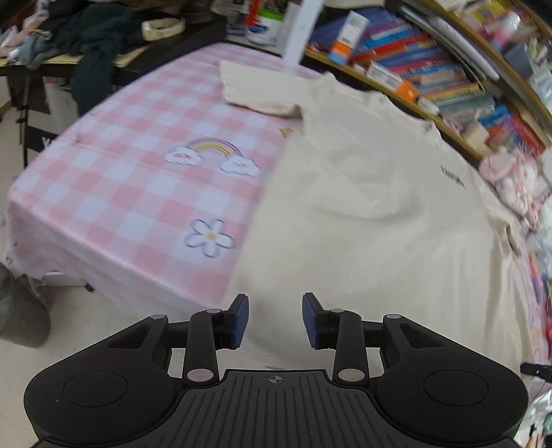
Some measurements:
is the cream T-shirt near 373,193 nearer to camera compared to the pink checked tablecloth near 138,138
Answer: no
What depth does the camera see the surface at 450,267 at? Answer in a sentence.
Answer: Measured from the camera, the surface at 450,267 is 0.278 m away.
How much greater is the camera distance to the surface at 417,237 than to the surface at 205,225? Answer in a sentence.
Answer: The offset in depth of the surface at 417,237 relative to the surface at 205,225 is 0.080 m.
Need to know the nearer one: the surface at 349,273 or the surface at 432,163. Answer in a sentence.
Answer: When the surface at 349,273 and the surface at 432,163 are compared by distance to the camera, the closer is the surface at 349,273.
